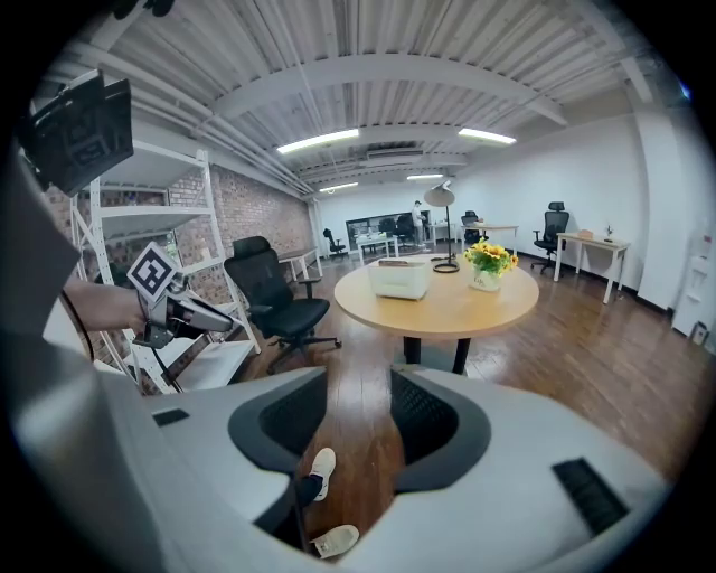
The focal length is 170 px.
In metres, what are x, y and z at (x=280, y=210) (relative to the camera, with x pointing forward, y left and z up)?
(3.751, 1.899, 1.745)

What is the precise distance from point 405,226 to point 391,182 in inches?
64.43

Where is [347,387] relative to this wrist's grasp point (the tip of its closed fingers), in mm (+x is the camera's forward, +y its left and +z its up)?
(965, 69, -679)

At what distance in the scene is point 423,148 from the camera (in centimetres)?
358.0

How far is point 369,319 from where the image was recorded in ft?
1.689

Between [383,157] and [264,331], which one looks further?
[383,157]

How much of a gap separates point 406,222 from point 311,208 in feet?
10.640

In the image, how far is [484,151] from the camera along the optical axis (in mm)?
3194

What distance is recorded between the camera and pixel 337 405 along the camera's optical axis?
946 mm

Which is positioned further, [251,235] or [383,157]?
[383,157]

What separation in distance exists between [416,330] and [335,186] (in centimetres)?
576.6

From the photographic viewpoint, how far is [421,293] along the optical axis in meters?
0.567

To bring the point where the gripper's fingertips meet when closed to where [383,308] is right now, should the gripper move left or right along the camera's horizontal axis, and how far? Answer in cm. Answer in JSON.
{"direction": "right", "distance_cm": 9.0}

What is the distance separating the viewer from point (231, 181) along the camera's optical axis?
2.046 metres

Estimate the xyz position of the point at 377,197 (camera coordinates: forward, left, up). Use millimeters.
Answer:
(5291, -639, 2831)

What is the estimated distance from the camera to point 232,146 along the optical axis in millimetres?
1611

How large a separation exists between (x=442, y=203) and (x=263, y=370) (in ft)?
5.948

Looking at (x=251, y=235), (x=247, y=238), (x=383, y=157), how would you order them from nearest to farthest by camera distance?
(x=247, y=238) → (x=251, y=235) → (x=383, y=157)

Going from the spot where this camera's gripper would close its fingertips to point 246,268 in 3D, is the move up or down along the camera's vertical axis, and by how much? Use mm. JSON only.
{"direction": "up", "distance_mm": 175}

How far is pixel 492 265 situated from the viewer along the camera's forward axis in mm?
504

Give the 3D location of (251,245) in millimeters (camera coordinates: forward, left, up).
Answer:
(1308, 922, 319)

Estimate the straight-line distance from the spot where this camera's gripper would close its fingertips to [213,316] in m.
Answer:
0.270

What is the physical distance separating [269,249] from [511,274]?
177.1 centimetres

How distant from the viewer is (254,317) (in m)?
1.124

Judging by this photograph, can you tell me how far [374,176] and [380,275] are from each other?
5.623 meters

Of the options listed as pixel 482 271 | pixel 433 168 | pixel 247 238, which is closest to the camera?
pixel 482 271

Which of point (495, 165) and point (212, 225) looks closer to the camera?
point (212, 225)
